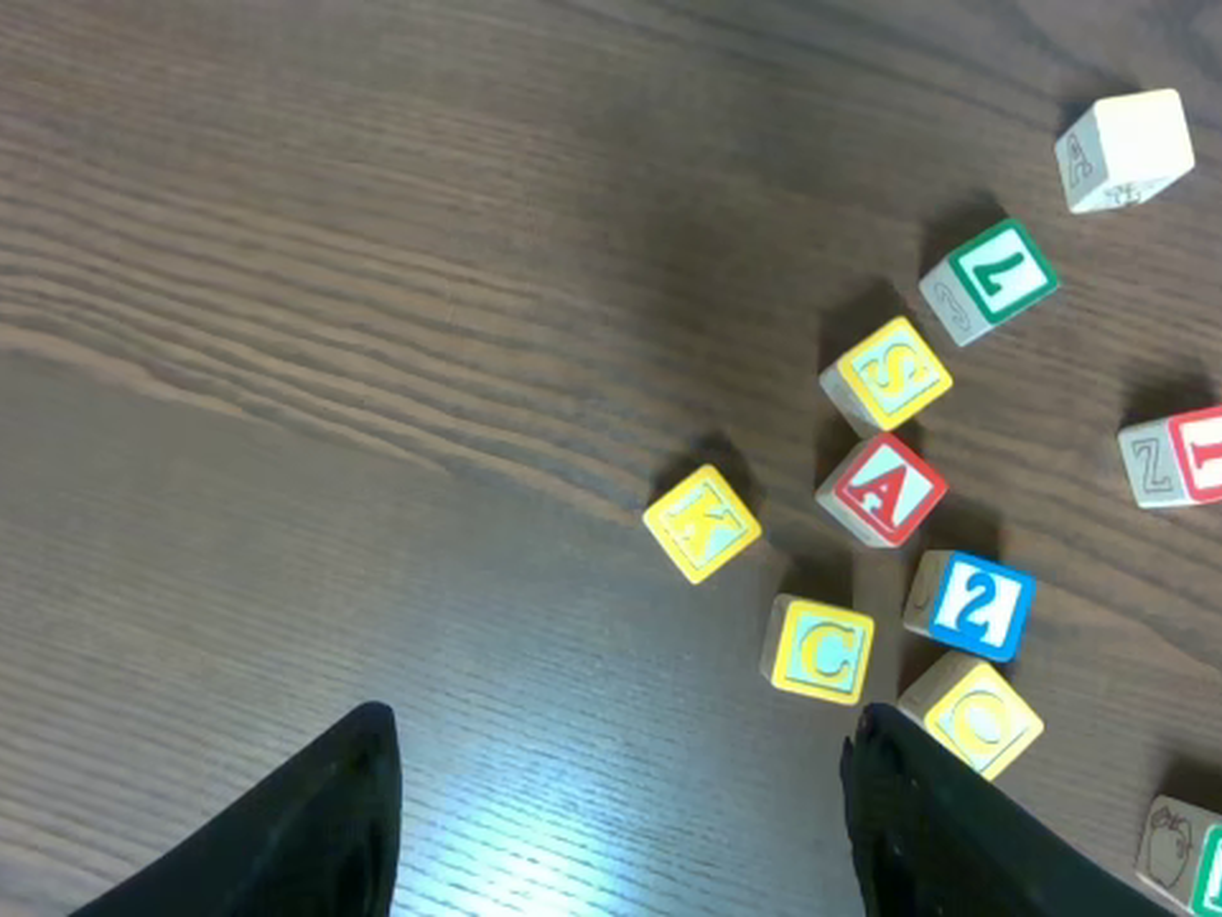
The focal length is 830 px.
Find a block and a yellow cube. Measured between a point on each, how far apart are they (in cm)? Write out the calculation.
Block: pixel (1126, 156), depth ~ 28.7 cm
Yellow cube: pixel (961, 701), depth ~ 27.2 cm
Gap in the image plane ~ 19.7 cm
Depth gap = 28.7 - 27.2 = 1.5 cm
Distance = sqrt(gap in the image plane**2 + depth gap**2) = sqrt(19.7**2 + 1.5**2) = 19.8 cm
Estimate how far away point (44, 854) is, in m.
0.305
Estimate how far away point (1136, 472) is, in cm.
30.0
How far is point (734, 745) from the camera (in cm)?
30.2
